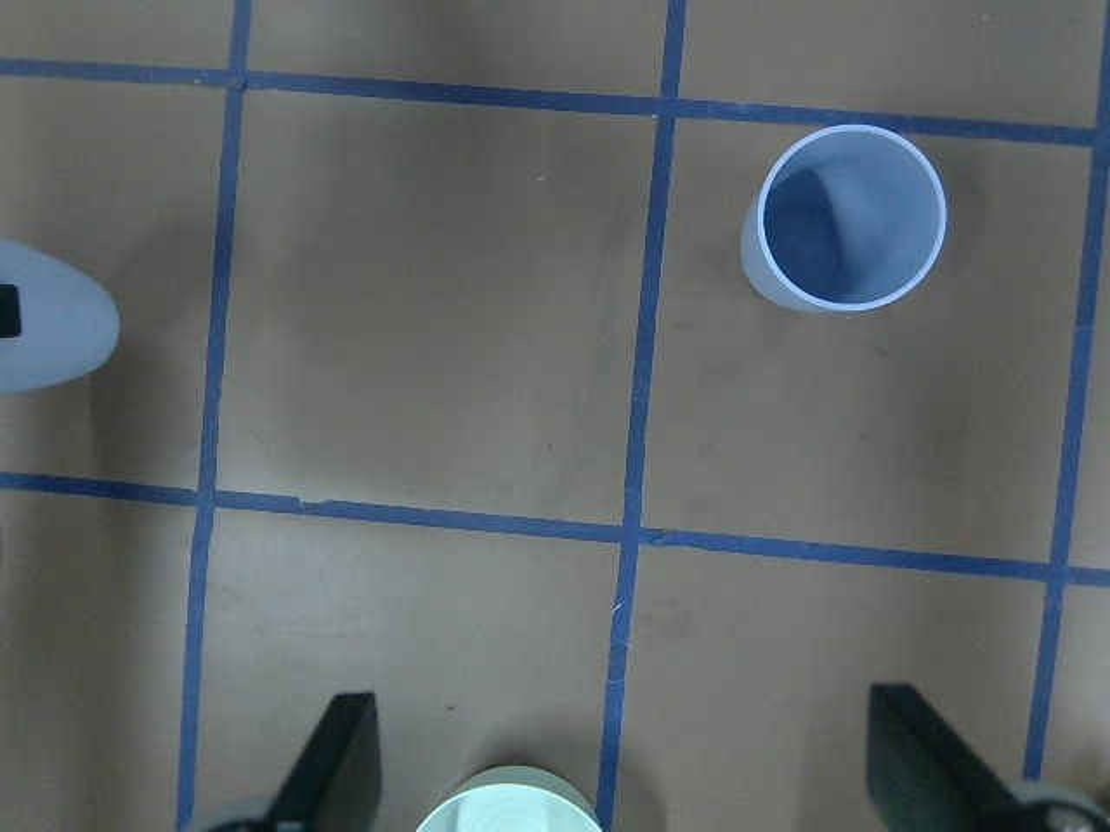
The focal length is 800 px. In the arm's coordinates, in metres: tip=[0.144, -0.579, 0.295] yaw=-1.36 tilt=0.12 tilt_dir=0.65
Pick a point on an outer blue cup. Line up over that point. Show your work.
Outer blue cup: at (845, 224)
Going straight down, the gripper lands at: (609, 526)
Offset right in the image ≈ 0.128 m
Offset up in the image ≈ 0.162 m
Image right, in the arm's axes = (cos(yaw), sin(yaw)) = (cos(-1.36), sin(-1.36)) = (0.209, -0.978)
Image up, in the arm's axes = (-sin(yaw), cos(yaw)) = (0.978, 0.209)
Move = offset right × image right + offset up × image up = 0.128 × (0.209, -0.978) + 0.162 × (0.978, 0.209) = (0.185, -0.091) m
New position = tip + move = (0.144, -0.579) + (0.185, -0.091) = (0.329, -0.670) m
Distance to move = √(0.185² + (-0.091)²) = 0.206 m
Lined up to begin with (within 0.02 m)? 0.206 ≥ 0.02, so no
